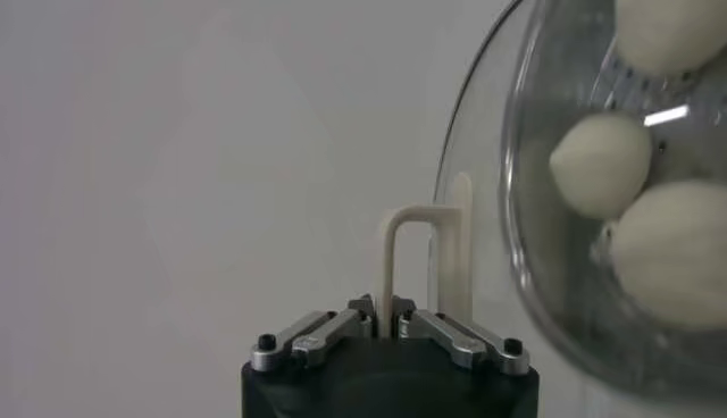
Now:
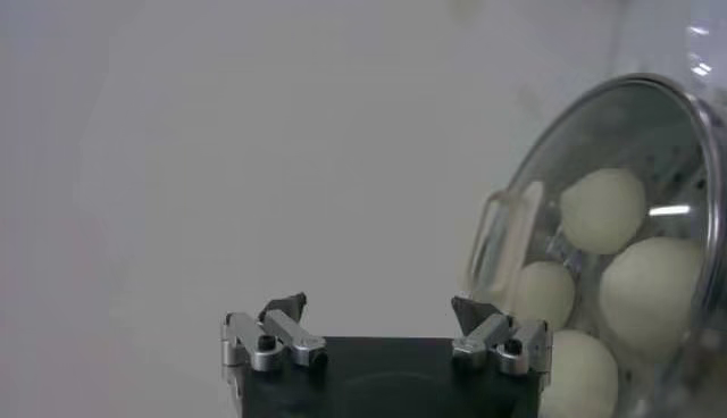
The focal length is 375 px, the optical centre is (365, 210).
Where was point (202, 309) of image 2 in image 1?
[181, 327]
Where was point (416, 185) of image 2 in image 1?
[387, 106]
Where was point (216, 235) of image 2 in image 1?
[168, 237]
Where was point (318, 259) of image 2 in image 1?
[299, 227]
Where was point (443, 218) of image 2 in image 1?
[430, 135]
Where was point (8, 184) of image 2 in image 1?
out of view
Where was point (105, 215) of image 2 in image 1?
[23, 254]
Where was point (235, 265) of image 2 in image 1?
[203, 264]
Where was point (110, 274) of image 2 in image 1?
[56, 321]
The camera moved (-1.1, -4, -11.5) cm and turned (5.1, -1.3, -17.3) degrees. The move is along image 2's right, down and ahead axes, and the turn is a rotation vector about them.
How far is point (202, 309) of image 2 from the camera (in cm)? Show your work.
Match in image 1: (181, 327)
Lens distortion: small
With the camera's turn undone = (181, 327) rotated by (-5.1, 1.3, 17.3) degrees = (155, 302)
Shift in x = 155 - 202 = -47 px
Pixels from centre = 155 - 365 = -210 px
Depth = (focal length × move right - pixels from centre × move ahead) / shift = (375 × (-1.1) - (-210) × (-11.5)) / (-47) = (-412.5 - 2415) / (-47) = -2827.5 / (-47) = 60.2 cm
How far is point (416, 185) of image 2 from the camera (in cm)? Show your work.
Match in image 1: (387, 106)
Lens distortion: small
With the camera's turn undone = (387, 106) rotated by (-5.1, 1.3, 17.3) degrees = (419, 153)
Shift in y = 153 - 185 = -32 px
Pixels from centre = 153 - 210 = -57 px
Depth = (focal length × move down - pixels from centre × move ahead) / shift = (375 × (-4) - (-57) × (-11.5)) / (-32) = (-1500 - 655.5) / (-32) = -2155.5 / (-32) = 67.4 cm
